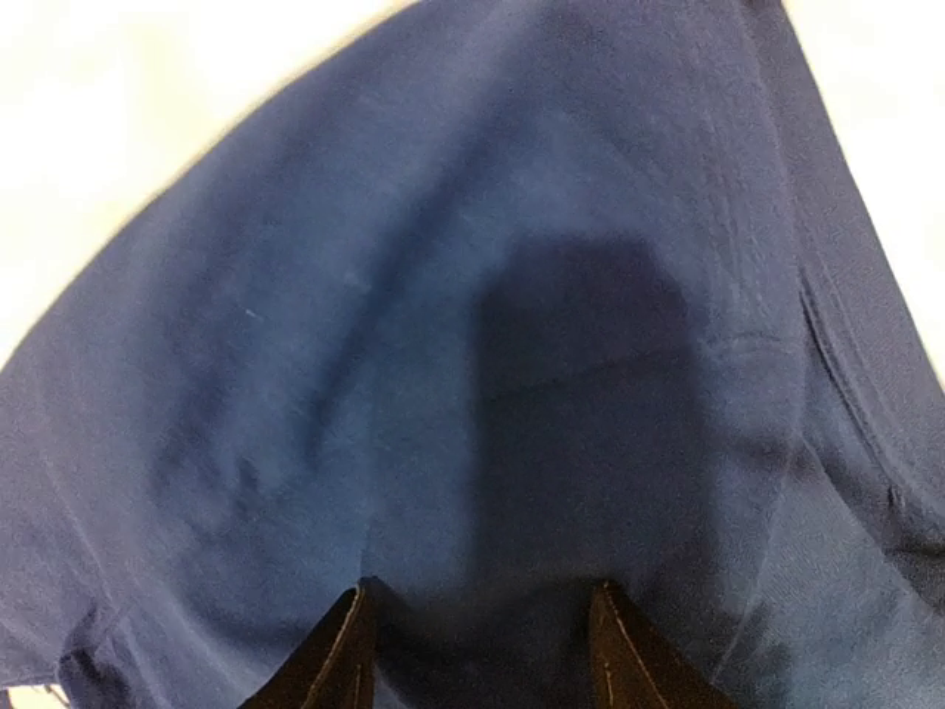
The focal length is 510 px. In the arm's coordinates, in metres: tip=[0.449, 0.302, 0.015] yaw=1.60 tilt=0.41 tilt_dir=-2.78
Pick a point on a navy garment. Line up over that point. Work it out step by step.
Navy garment: at (523, 313)
Where the gripper would land: (480, 612)
Error right in the image ≈ 0.009 m
Error up in the image ≈ 0.059 m
Image right, in the arm's axes = (cos(yaw), sin(yaw)) = (cos(1.60), sin(1.60)) = (-0.029, 1.000)
Image up, in the arm's axes = (-sin(yaw), cos(yaw)) = (-1.000, -0.029)
Move = error right × image right + error up × image up = 0.009 × (-0.029, 1.000) + 0.059 × (-1.000, -0.029) = (-0.059, 0.007) m
Target = tip + move = (0.449, 0.302) + (-0.059, 0.007) = (0.390, 0.309) m
Distance to move = √((-0.059)² + 0.007²) = 0.059 m
Lined up already (within 0.02 m)? 0.059 ≥ 0.02, so no
